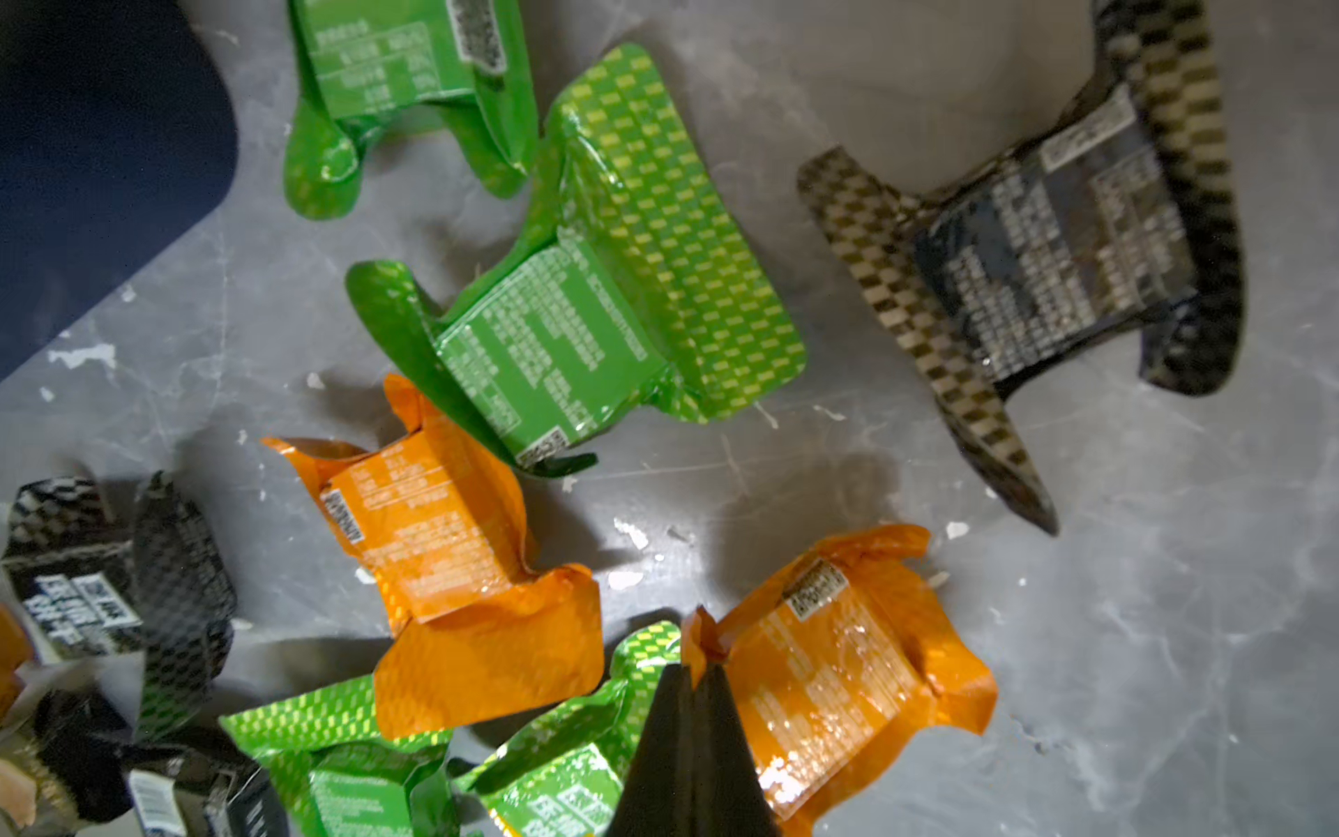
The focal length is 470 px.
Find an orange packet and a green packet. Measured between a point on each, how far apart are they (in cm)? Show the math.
Orange packet: at (844, 655), depth ≈ 9.0 cm
Green packet: at (625, 309), depth ≈ 9.7 cm
Difference in the image plane ≈ 7.6 cm
Depth difference = 9.7 − 9.0 = 0.7 cm
Total distance = √(difference in the image plane² + depth difference²) = √(7.6² + 0.7²) = 7.6 cm
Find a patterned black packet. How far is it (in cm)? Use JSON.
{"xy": [1076, 245], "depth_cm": 8.2}
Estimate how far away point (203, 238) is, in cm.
12.1
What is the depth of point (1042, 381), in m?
0.11
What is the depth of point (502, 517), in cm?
11.7
